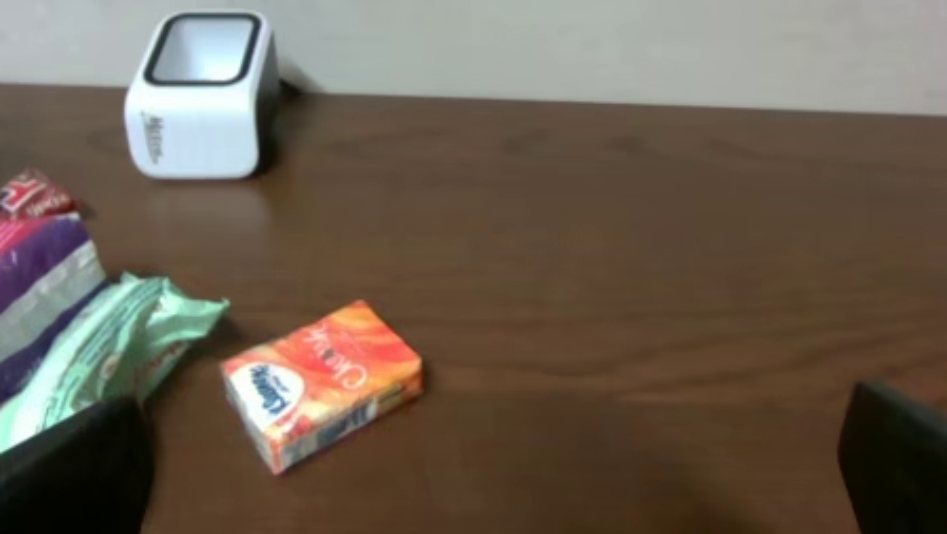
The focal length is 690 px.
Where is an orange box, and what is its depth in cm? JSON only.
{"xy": [315, 383], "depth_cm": 28.5}
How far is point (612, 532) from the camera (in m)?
0.26
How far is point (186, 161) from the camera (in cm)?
47.1
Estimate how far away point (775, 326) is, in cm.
36.2
